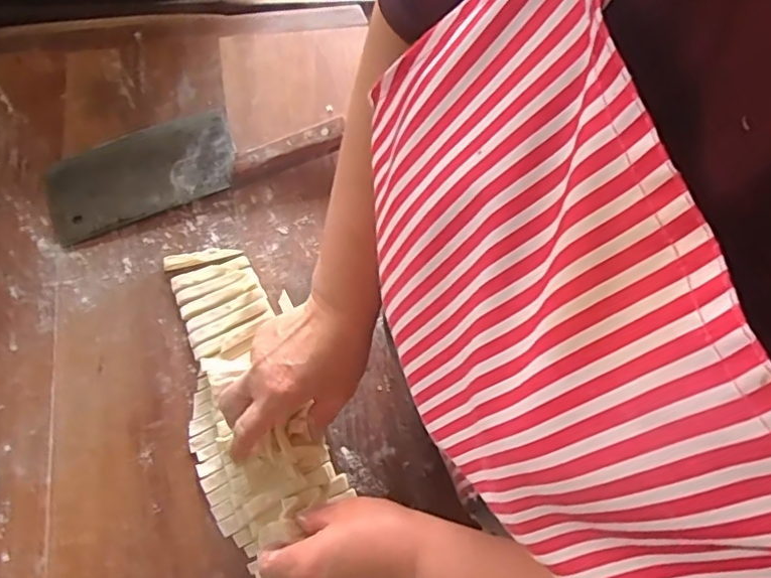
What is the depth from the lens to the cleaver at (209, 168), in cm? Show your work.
Opposite edges: (50, 221), (341, 117)
Actual span parallel to the image plane ≈ 28.9 cm
Apparent span = sqrt((341 - 50)^2 + (221 - 117)^2) = 309 px
Focal length ≈ 590 px
Depth = focal length * actual span / apparent span = 590 * 28.9 / 309 = 55.2 cm
